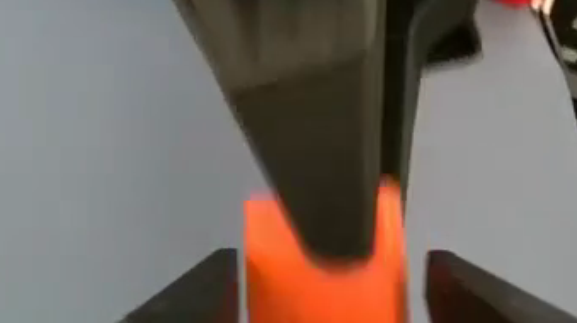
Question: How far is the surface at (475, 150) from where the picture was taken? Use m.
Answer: I'd say 0.351 m.

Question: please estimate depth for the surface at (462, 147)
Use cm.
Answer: It's 34.8 cm away.

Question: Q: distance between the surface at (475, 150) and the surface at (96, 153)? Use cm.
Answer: They're about 22.9 cm apart.

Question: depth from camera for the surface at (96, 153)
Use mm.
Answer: Its depth is about 255 mm.

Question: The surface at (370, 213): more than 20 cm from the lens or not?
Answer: no

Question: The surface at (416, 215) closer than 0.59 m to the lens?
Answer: yes

